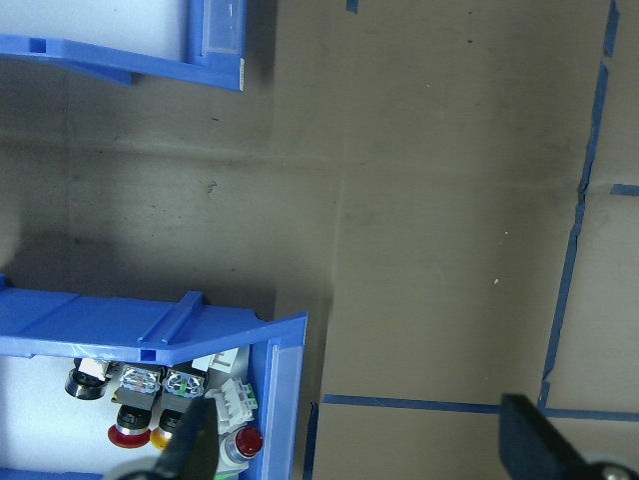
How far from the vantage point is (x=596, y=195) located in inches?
17.56

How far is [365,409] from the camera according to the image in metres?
0.481

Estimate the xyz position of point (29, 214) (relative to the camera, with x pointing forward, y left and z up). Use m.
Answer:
(0.435, 0.278, 0.024)

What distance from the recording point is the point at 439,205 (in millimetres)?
443

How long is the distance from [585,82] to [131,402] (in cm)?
50.6

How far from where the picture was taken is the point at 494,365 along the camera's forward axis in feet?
1.562

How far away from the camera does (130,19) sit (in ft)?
1.310

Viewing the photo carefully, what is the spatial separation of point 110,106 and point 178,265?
158 mm

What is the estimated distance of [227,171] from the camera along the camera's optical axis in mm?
432

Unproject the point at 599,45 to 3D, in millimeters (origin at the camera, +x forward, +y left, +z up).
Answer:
(420, -252, 177)

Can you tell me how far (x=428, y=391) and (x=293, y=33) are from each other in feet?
1.226

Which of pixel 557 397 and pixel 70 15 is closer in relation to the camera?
pixel 70 15

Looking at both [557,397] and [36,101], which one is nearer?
[36,101]

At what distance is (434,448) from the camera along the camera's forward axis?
492 mm

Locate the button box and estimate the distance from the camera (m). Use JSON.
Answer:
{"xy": [130, 330], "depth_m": 0.361}

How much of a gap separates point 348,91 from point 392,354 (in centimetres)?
26.1

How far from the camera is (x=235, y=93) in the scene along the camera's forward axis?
420 millimetres
